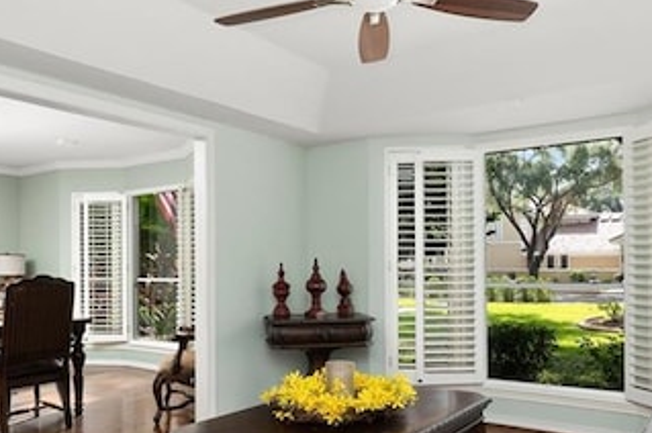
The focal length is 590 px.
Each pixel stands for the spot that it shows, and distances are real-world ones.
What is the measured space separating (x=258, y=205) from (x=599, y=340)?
2.93m

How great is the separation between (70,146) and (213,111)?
10.8ft

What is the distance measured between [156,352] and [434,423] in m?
5.32

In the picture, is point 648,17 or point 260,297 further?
point 260,297

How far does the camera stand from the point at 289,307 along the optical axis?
474 cm

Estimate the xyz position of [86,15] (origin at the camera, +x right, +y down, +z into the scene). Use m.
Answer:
(-1.16, -0.96, 3.02)

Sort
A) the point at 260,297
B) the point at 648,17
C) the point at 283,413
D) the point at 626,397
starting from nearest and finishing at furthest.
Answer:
1. the point at 283,413
2. the point at 648,17
3. the point at 626,397
4. the point at 260,297

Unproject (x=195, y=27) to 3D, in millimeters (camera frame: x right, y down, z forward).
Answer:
(-721, -1036, 3416)

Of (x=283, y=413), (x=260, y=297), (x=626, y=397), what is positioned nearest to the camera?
(x=283, y=413)

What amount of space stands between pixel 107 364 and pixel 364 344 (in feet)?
13.8

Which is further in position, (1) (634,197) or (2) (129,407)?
(2) (129,407)

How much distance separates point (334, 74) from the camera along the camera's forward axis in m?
4.21

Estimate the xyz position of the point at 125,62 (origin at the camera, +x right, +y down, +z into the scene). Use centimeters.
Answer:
(-106, -80, 326)

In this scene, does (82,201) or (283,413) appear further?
(82,201)

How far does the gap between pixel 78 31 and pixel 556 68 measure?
2.61 meters

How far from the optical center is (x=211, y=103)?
3.79m

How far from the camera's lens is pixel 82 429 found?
14.3 feet

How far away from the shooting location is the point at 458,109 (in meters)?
4.01

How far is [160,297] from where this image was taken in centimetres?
727

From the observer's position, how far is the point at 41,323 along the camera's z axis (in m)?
4.30

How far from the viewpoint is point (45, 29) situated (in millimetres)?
2919

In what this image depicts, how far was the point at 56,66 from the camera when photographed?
3132mm

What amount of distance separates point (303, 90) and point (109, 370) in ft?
14.8
